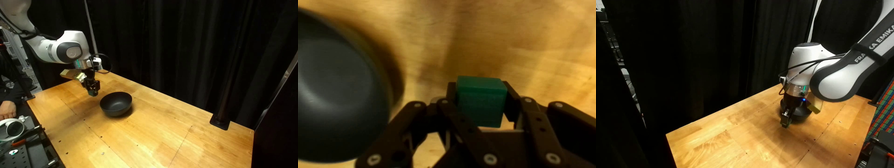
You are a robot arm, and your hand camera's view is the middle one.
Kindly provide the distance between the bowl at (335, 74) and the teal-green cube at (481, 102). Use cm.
19 cm.

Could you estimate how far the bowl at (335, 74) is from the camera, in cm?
22 cm.

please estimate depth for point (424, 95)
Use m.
0.23 m.

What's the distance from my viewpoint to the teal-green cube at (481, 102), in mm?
142 mm.

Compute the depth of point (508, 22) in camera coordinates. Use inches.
8 in.

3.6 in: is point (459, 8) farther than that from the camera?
Yes.

